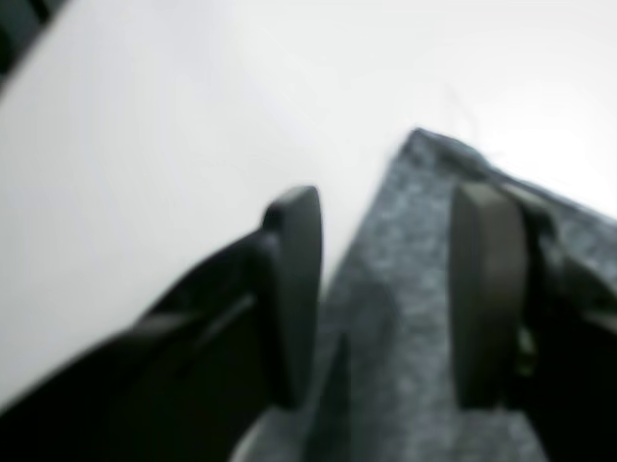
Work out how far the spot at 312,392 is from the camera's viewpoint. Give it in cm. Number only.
14.7
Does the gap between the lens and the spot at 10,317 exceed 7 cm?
Yes.
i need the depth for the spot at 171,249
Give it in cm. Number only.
16.5
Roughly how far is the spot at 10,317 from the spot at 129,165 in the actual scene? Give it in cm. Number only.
5.5
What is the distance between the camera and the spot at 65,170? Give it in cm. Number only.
17.6
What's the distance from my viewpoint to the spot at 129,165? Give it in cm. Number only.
17.4
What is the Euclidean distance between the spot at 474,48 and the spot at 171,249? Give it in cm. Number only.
11.8
